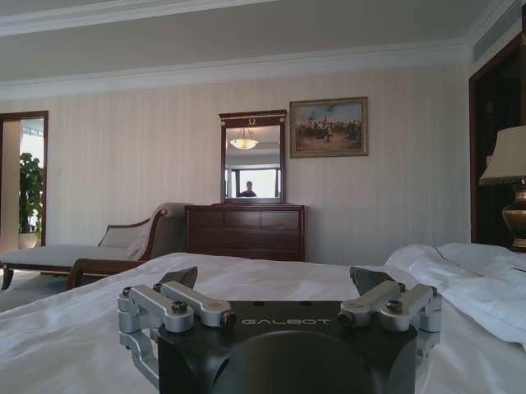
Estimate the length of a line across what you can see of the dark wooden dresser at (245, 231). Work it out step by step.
Real size: about 113.3 cm
Endpoints: (186, 230), (304, 232)
Apparent size = sqrt((304 - 186)^2 + (232 - 230)^2) = 118 px
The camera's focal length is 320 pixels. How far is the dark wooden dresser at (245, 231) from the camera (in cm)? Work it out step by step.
Depth = focal length * real size / apparent size = 320 * 113.3 / 118 = 307.3 cm
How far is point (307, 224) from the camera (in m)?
3.345
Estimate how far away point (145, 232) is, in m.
3.203
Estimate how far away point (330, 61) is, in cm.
334.2
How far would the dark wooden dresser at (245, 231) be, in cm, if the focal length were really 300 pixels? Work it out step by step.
Depth = focal length * real size / apparent size = 300 * 113.3 / 118 = 288.1 cm
